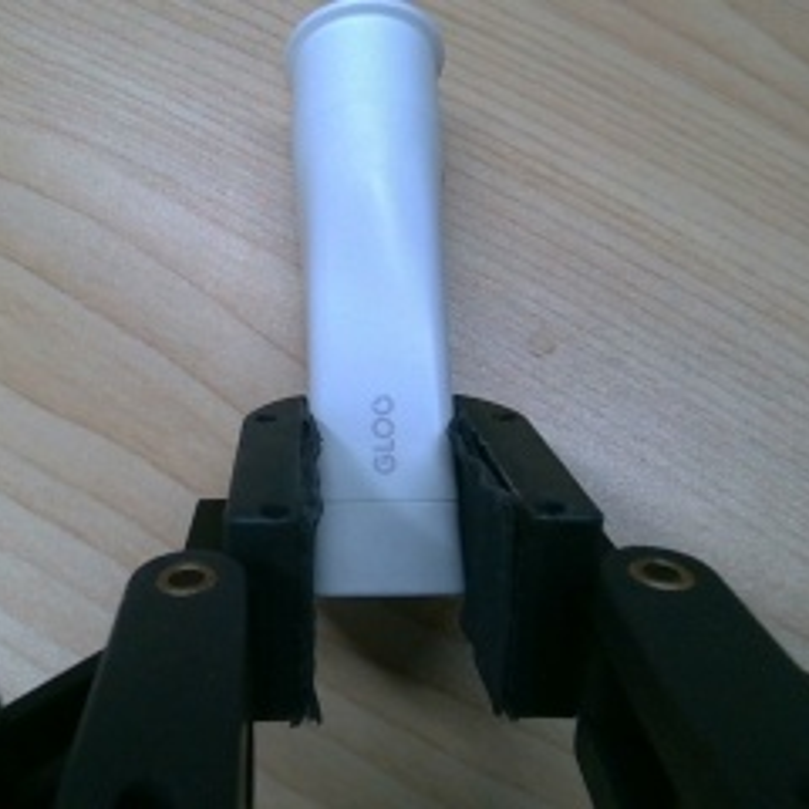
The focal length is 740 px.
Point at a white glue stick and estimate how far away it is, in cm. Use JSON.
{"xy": [375, 305], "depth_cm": 8.3}
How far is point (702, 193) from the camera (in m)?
0.129
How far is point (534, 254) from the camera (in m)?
0.126
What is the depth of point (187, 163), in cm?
13.3
